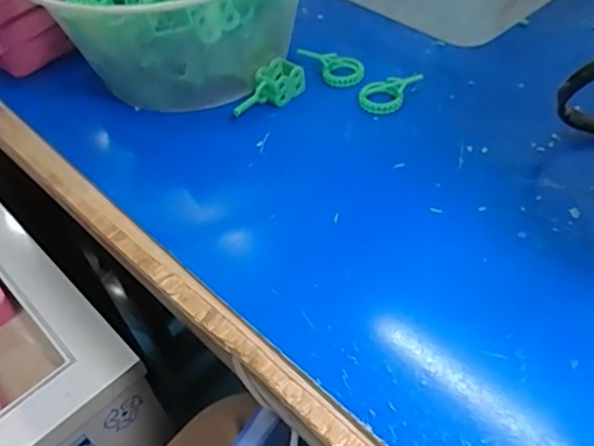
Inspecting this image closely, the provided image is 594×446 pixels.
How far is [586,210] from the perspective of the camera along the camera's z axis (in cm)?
25.2

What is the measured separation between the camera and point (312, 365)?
0.212 m

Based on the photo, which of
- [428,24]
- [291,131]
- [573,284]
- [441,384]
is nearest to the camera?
[441,384]

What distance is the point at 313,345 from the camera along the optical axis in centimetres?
21.7

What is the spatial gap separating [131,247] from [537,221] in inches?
7.26

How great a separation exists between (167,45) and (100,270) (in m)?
0.824

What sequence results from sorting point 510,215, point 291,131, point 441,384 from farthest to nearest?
1. point 291,131
2. point 510,215
3. point 441,384

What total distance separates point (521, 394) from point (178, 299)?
0.456 ft

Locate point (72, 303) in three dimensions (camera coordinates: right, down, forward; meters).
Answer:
(-0.167, 0.060, 0.419)

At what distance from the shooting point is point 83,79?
356mm

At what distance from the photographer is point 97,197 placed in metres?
0.282

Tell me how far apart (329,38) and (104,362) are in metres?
0.265

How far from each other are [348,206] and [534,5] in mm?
205

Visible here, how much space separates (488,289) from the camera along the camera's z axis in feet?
0.750

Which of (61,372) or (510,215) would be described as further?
(61,372)

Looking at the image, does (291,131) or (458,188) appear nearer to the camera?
(458,188)

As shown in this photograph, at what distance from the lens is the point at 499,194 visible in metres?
0.262

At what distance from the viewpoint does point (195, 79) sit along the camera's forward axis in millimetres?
305

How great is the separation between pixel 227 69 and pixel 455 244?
0.498 feet

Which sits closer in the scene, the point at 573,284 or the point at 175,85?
the point at 573,284

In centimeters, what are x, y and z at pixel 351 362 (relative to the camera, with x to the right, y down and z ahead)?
(2.0, 5.2, 21.2)

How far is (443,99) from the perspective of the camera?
0.312 meters

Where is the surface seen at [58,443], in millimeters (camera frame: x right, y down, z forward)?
(-160, 148, 380)
